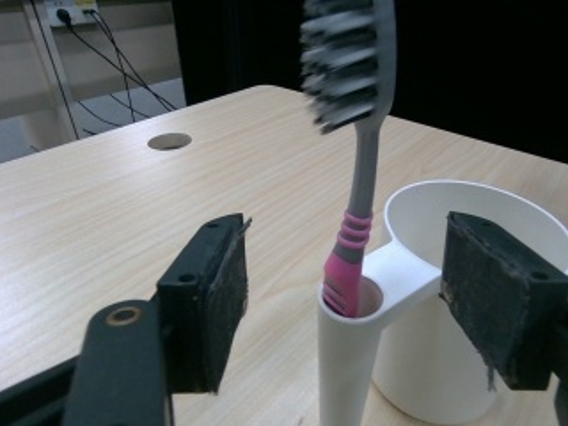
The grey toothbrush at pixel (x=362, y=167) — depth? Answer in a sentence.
The grey toothbrush at pixel (x=362, y=167) has a depth from the camera of 8.4 centimetres.
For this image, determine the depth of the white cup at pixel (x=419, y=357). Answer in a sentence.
From the lens, the white cup at pixel (x=419, y=357) is about 15.5 centimetres away.
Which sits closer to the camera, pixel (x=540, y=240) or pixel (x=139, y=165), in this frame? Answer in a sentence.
Of pixel (x=540, y=240) and pixel (x=139, y=165), the one in front from the camera's view is pixel (x=540, y=240).
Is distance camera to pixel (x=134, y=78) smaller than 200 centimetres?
yes
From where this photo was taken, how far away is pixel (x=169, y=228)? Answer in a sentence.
From the viewpoint of this photo, pixel (x=169, y=228) is 31.9 centimetres away.
